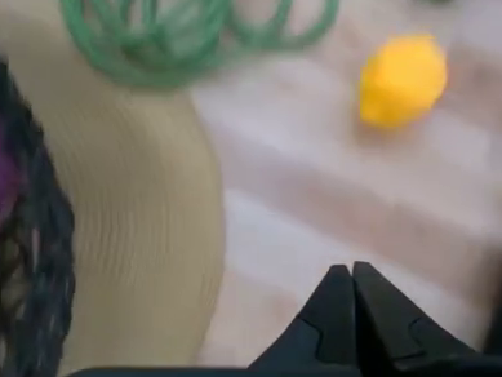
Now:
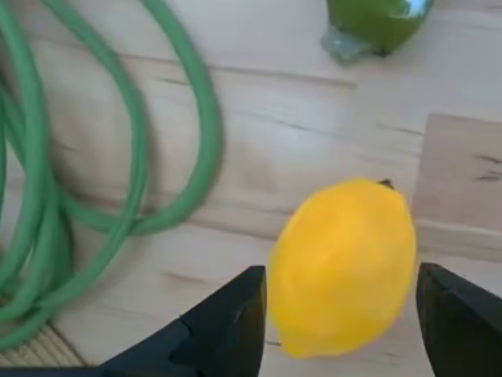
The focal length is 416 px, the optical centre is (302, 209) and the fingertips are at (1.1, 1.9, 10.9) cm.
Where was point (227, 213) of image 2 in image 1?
[327, 54]
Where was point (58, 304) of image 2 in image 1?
[200, 68]
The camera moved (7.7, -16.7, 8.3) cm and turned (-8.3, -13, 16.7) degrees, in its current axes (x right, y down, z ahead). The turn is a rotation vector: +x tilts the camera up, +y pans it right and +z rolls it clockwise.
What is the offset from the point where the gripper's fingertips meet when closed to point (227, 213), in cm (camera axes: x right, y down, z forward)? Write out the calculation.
In image 1: (327, 54)
Lens distortion: small
Corrected for the turn = (327, 54) rotated by (8.3, 13, -16.7) degrees = (368, -39)
Shift in y = -39 - 213 = -252 px
Pixels from centre = -39 - 209 = -248 px
Depth = (focal length * move down - pixels from centre * move ahead) / shift = (416 * (-16.7) - (-248) * 8.3) / (-252) = (-6947.2 - (-2058.4)) / (-252) = -4888.8 / (-252) = 19.4 cm
Right of the camera = (x - centre x) * depth / focal length = (227 - 302) * 19.4 / 416 = -3.5 cm
Down from the camera = (y - centre y) * depth / focal length = (213 - 209) * 19.4 / 416 = 0.2 cm
From the fingertips = (right, down, depth) - fingertips = (-3.5, 0.2, 19.4) - (1.1, 1.9, 10.9) = (-4.6, -1.7, 8.5) cm
Would the fingertips close on that exact spot? no
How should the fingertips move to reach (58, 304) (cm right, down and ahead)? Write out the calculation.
In image 1: (200, 68)
Lens distortion: small
Corrected for the turn = (200, 68) rotated by (8.3, 13, -16.7) degrees = (247, 28)
Shift in y = 28 - 304 = -276 px
Pixels from centre = 28 - 209 = -181 px
Depth = (focal length * move down - pixels from centre * move ahead) / shift = (416 * (-16.7) - (-181) * 8.3) / (-276) = (-6947.2 - (-1502.3)) / (-276) = -5444.9 / (-276) = 19.7 cm
Right of the camera = (x - centre x) * depth / focal length = (58 - 302) * 19.7 / 416 = -11.6 cm
Down from the camera = (y - centre y) * depth / focal length = (304 - 209) * 19.7 / 416 = 4.5 cm
From the fingertips = (right, down, depth) - fingertips = (-11.6, 4.5, 19.7) - (1.1, 1.9, 10.9) = (-12.7, 2.6, 8.8) cm
Would the fingertips close on that exact spot? no
